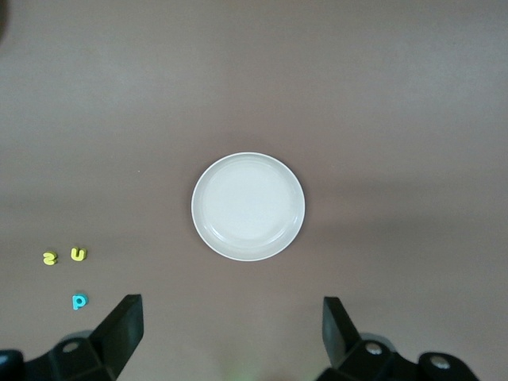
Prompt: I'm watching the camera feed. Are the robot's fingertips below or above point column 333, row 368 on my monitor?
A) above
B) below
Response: A)

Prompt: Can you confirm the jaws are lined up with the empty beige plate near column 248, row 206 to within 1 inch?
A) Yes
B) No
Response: A)

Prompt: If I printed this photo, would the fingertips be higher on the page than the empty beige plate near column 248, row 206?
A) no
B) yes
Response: A)

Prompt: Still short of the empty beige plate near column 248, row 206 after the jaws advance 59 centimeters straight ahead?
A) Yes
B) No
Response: B)

